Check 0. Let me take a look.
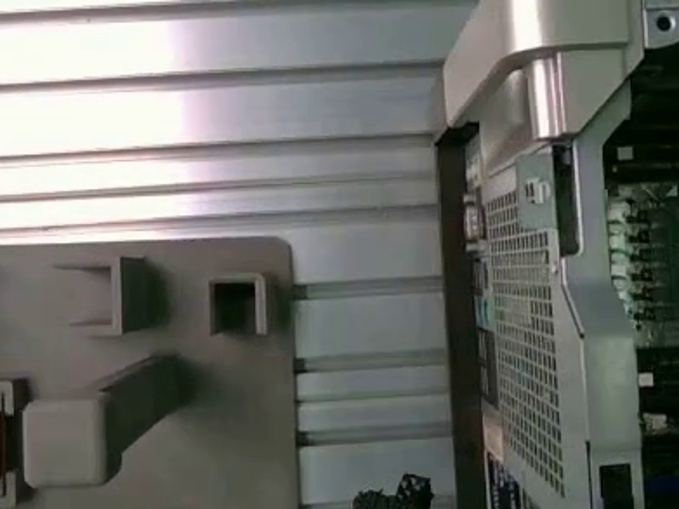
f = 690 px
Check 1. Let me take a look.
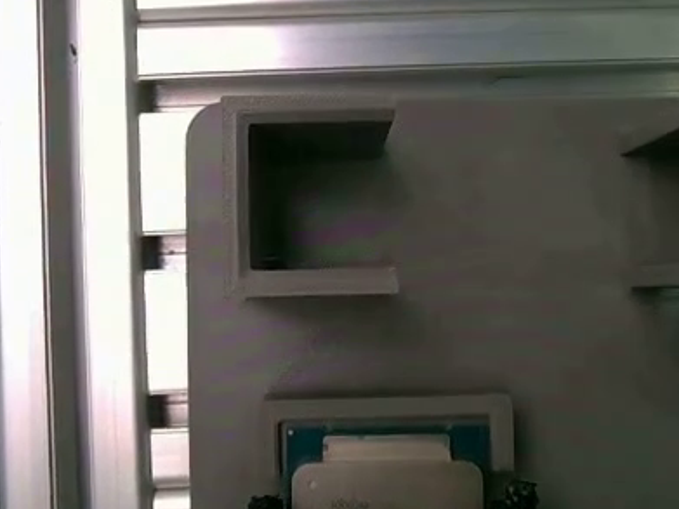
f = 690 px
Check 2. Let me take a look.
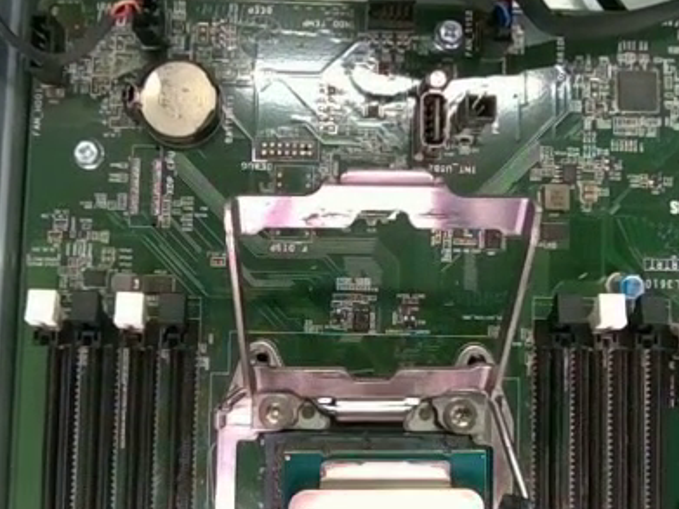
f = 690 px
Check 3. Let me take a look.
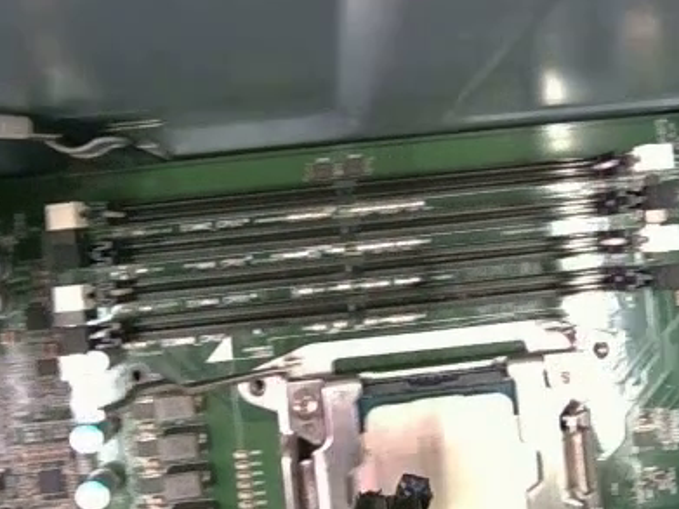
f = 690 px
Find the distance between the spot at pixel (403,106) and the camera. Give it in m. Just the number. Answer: 0.161
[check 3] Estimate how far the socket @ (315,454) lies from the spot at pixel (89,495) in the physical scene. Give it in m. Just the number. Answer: 0.060
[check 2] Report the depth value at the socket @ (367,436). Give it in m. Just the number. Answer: 0.159
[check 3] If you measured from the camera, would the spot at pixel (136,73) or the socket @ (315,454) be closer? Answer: spot at pixel (136,73)
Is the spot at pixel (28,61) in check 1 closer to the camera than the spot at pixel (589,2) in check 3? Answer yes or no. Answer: No.
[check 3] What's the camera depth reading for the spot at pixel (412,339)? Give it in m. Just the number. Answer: 0.188
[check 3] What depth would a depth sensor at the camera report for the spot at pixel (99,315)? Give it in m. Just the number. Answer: 0.174
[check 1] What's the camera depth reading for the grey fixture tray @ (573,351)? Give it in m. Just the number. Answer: 0.169
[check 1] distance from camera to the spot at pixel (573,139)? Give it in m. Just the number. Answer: 0.170
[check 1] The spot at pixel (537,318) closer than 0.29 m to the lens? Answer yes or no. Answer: Yes.
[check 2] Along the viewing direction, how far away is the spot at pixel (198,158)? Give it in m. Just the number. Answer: 0.182
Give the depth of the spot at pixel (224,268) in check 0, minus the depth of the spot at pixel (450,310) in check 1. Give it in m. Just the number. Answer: 0.202
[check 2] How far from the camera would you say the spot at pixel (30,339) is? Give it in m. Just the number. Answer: 0.175
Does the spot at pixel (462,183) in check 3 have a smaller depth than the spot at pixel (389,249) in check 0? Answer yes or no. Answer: Yes.
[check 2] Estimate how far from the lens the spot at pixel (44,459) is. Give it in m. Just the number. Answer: 0.173
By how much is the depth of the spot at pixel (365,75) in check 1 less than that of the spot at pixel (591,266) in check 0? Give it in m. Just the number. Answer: 0.045
